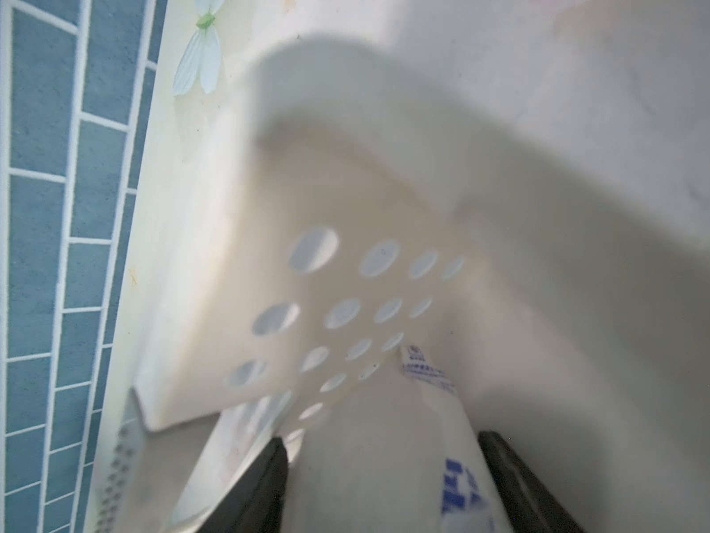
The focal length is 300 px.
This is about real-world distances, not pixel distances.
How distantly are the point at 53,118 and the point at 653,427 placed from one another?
43.4 centimetres

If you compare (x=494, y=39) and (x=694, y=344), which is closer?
(x=694, y=344)

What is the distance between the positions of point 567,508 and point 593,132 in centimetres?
9.8

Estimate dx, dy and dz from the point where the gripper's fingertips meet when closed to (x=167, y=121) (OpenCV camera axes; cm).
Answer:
(-17.4, -17.5, 19.2)

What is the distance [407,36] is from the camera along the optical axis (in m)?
0.117

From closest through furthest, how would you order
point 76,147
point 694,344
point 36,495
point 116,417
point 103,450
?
point 694,344 < point 76,147 < point 116,417 < point 103,450 < point 36,495

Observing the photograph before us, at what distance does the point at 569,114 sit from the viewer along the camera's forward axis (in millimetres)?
81

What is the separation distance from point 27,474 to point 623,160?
75.6cm

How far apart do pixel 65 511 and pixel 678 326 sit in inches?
34.33

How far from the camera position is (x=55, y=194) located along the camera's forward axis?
31.9 centimetres

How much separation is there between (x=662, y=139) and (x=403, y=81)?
8.4 cm

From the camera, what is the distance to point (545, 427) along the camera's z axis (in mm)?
83

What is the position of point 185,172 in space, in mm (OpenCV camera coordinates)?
(-138, -72, 259)

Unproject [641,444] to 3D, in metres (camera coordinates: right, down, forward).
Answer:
(0.072, 0.042, 0.069)

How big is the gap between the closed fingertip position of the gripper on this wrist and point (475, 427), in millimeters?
33

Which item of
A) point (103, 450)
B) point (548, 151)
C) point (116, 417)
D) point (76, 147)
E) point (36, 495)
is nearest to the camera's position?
point (548, 151)

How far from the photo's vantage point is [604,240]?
0.075 metres

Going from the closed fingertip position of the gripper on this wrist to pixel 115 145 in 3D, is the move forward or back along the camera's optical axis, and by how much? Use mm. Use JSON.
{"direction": "forward", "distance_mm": 229}

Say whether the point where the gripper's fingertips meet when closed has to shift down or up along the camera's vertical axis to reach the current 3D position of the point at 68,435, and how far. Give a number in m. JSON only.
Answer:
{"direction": "down", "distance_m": 0.187}

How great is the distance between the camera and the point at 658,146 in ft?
0.226

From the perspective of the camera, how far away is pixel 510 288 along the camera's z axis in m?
0.091

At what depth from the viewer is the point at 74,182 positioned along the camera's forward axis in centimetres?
32.1

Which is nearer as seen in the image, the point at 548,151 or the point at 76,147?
the point at 548,151

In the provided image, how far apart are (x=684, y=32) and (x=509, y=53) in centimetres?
4.0

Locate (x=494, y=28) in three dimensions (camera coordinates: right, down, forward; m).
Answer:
(0.045, -0.071, 0.095)

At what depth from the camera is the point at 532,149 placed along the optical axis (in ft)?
0.288

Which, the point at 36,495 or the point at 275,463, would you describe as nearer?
the point at 275,463
